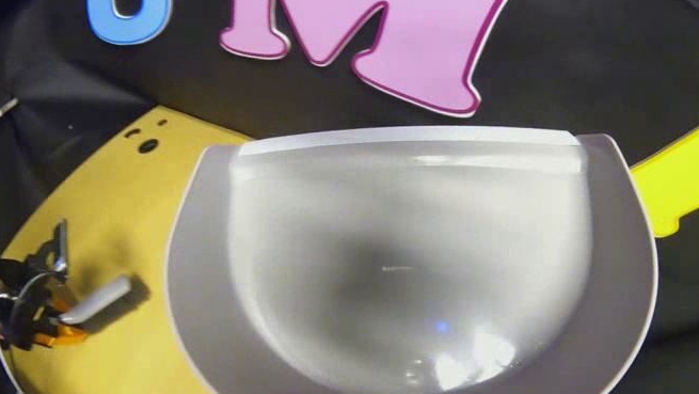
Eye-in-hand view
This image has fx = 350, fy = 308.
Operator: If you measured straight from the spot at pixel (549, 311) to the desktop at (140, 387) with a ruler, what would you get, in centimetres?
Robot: Around 55.5 centimetres
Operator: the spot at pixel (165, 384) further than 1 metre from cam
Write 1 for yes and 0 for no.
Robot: 0
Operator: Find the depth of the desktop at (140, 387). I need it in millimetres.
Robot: Around 377 millimetres
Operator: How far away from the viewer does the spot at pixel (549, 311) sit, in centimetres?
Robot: Around 12.5 centimetres
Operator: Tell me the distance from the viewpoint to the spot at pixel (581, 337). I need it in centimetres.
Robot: Around 10.4 centimetres
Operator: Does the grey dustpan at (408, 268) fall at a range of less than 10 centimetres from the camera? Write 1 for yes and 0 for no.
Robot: 0
